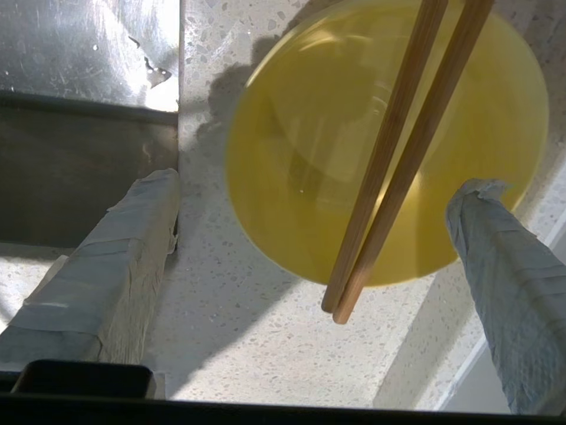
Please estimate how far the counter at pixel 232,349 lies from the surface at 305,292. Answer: About 75 mm apart.
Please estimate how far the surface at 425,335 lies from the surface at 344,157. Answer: About 136 mm apart.
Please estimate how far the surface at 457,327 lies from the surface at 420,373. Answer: About 52 mm apart.
